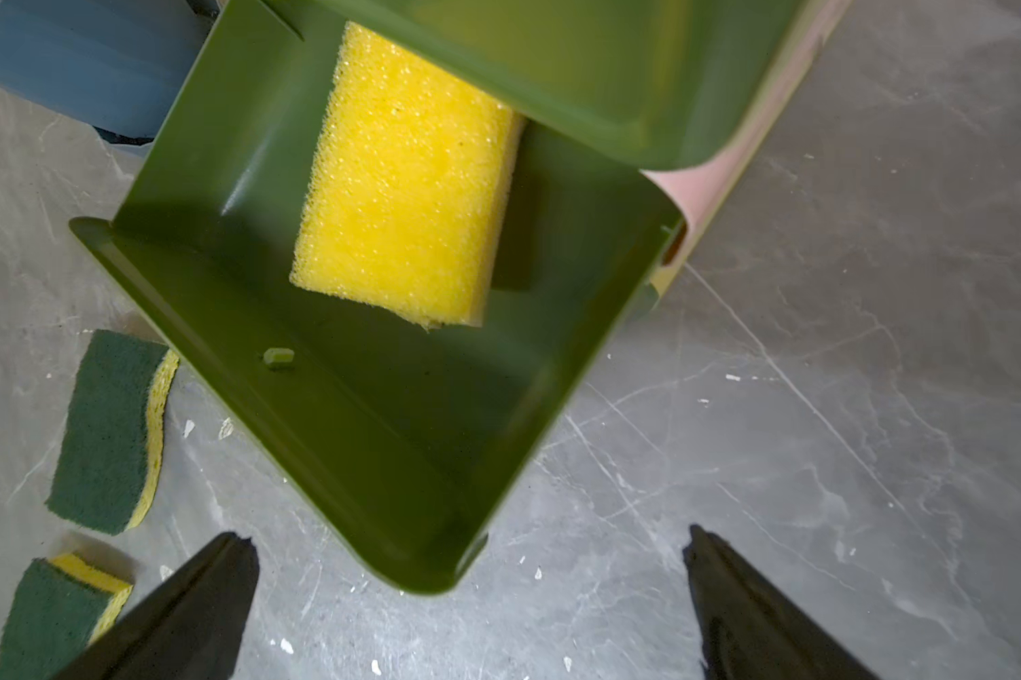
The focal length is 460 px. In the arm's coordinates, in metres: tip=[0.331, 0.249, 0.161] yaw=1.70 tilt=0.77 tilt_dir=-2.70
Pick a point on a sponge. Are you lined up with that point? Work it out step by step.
Sponge: pixel (399, 230)
Where the gripper would land if lowered straight down: (543, 480)
Error right in the picture ≈ -0.031 m
Error up in the picture ≈ 0.085 m
Picture right, in the arm's axes = (cos(yaw), sin(yaw)) = (cos(1.70), sin(1.70)) = (-0.129, 0.992)
Picture up, in the arm's axes = (-sin(yaw), cos(yaw)) = (-0.992, -0.129)
Move = error right × picture right + error up × picture up = -0.031 × (-0.129, 0.992) + 0.085 × (-0.992, -0.129) = (-0.080, -0.042) m
Goal = tip + move = (0.331, 0.249) + (-0.080, -0.042) = (0.251, 0.207) m
Length of the move = √((-0.080)² + (-0.042)²) = 0.090 m
Lined up (within 0.02 m)? 0.090 ≥ 0.02, so no
